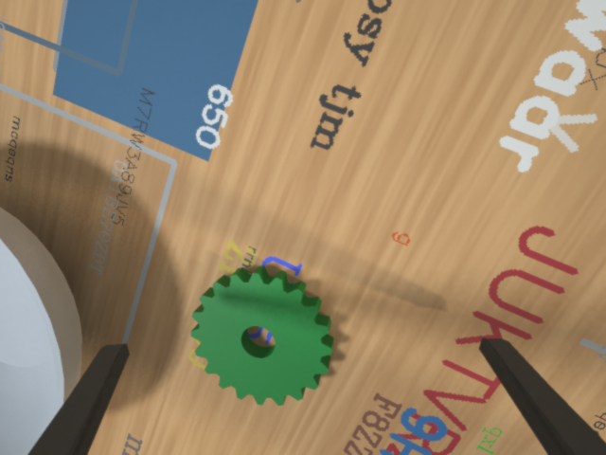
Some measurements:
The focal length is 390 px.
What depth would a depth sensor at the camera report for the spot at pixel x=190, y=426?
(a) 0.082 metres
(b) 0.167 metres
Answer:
(b)
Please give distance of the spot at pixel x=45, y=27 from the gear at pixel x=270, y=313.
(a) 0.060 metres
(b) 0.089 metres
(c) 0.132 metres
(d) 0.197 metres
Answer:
(c)
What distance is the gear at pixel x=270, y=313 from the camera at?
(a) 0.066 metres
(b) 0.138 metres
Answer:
(b)
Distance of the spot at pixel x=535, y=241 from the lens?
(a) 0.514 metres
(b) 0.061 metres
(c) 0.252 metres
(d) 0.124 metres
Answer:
(d)
